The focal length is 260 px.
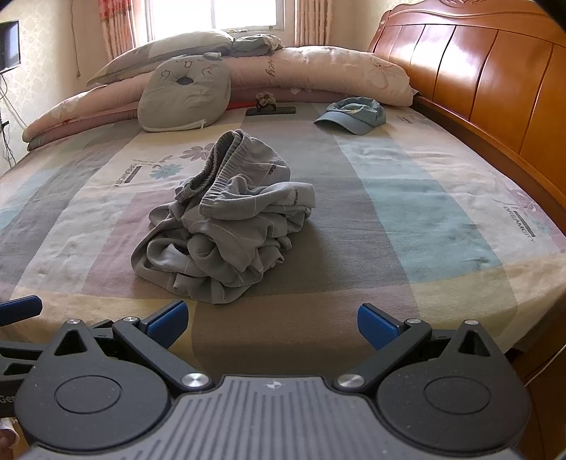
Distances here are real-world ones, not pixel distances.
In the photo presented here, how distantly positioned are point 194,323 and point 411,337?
0.739 feet

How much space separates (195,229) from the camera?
0.260m

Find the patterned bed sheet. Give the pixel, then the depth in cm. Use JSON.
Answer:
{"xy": [406, 212], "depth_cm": 37.8}

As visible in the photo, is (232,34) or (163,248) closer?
(163,248)

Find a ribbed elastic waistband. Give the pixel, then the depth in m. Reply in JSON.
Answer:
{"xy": [222, 178], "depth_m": 0.266}

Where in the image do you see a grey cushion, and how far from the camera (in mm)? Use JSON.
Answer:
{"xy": [184, 94], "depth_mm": 693}

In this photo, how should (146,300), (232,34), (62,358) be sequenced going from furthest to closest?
(232,34) > (146,300) > (62,358)

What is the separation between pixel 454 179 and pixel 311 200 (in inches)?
15.09

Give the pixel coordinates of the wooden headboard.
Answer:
[495, 71]

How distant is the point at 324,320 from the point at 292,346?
0.138 feet

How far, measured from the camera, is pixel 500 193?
0.421 meters

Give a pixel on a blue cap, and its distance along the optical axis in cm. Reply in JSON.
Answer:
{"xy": [353, 115], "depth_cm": 65.8}

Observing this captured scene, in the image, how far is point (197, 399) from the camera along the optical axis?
0.050 metres

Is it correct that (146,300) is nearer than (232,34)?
Yes

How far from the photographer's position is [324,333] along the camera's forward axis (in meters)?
0.244

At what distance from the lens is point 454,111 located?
71.8 centimetres

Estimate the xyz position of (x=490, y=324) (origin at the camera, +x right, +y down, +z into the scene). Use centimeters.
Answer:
(26.0, 9.8, 23.0)

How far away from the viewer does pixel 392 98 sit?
0.851 meters

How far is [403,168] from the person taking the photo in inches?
19.35

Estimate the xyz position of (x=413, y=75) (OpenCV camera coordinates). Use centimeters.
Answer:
(64.9, -79.5, 93.4)

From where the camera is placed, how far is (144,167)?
1.740 feet

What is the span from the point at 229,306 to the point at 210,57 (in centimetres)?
86.6
